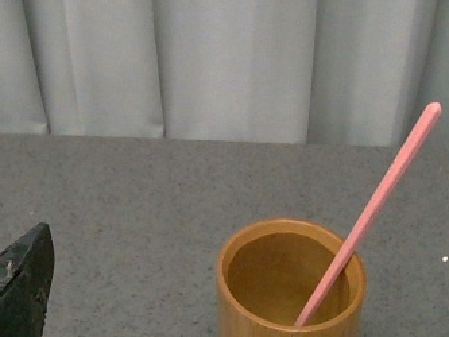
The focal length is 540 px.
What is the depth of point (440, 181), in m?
0.568
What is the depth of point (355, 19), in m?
0.584
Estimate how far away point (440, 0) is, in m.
0.603
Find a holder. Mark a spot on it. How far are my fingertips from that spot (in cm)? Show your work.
Where the fingertips would meet: at (261, 238), depth ≈ 10.0 cm
Holder: at (289, 333), depth ≈ 26.8 cm
Ahead = object depth - fingertip depth = 26.8 - 10.0 = 16.8 cm
Right of the fingertips ≈ 2.7 cm
Down from the fingertips ≈ 8.6 cm
Total distance = √(ahead² + right² + down²) = √(16.8² + 2.7² + 8.6²) = 19.1 cm
